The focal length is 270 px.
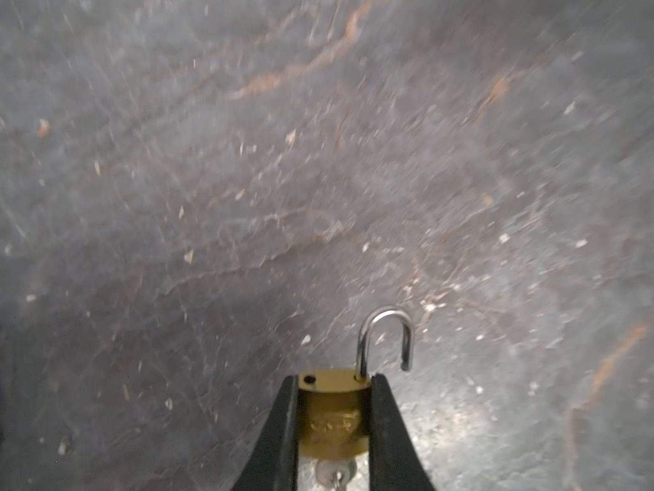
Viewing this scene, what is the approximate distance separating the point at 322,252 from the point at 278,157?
2.42 inches

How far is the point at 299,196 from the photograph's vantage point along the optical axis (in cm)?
16.3

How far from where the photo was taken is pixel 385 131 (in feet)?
0.581

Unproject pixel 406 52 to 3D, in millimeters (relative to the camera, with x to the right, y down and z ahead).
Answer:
(57, -129, 191)

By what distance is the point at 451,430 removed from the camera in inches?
5.72

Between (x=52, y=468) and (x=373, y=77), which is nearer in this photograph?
(x=52, y=468)

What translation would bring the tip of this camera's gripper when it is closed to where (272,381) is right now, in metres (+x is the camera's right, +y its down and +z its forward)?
(-0.028, 0.017, 0.047)

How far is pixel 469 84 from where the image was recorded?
0.191 m

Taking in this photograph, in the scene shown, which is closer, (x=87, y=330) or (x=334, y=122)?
(x=87, y=330)

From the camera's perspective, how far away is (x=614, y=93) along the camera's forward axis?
0.659ft

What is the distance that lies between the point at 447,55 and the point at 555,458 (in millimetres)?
241

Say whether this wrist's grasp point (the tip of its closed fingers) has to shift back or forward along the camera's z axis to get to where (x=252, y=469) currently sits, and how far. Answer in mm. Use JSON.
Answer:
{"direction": "back", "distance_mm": 39}

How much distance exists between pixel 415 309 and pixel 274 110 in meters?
0.143

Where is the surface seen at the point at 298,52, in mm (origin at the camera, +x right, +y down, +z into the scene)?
(-19, -123, 183)

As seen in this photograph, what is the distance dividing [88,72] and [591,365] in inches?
13.45

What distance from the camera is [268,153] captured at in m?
0.167

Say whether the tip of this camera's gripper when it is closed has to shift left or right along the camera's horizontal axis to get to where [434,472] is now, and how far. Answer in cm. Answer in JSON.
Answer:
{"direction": "right", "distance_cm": 5.4}

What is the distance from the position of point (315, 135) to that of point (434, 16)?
13.2cm

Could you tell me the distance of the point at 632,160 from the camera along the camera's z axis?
0.190m

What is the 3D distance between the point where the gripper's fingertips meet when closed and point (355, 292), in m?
0.066

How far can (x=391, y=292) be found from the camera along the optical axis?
0.157 meters

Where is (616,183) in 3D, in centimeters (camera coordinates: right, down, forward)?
(19.9, -4.0, 18.5)

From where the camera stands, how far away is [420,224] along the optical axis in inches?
6.55

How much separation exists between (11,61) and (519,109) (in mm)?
328
